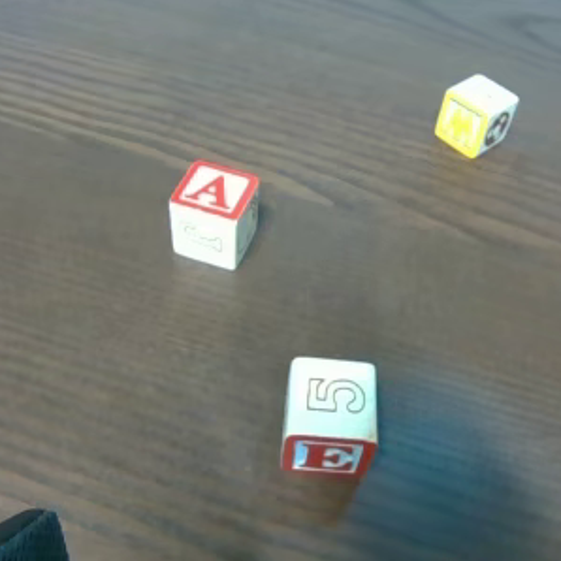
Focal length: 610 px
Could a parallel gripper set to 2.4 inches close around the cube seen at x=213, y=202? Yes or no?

Yes.

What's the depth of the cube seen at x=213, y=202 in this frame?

25.1 centimeters.

